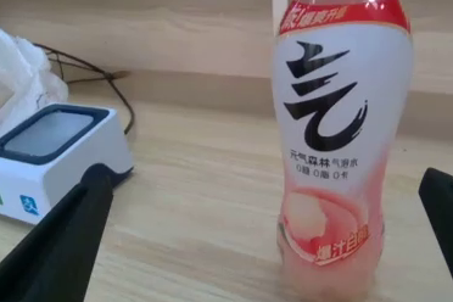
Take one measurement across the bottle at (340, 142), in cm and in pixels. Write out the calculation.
Actual size ~ 5.4 cm
Opposite edges: (281, 142), (392, 142)
Size in pixels = 392 - 281 = 111 px
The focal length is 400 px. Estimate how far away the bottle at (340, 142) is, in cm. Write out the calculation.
Depth = focal length * actual size / size in pixels = 400 * 5.4 / 111 = 19.5 cm
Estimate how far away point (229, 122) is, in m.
0.502
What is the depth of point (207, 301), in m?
0.277
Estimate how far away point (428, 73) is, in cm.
49.7
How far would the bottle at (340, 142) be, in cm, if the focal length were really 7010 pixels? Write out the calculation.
Depth = focal length * actual size / size in pixels = 7010 * 5.4 / 111 = 341.0 cm
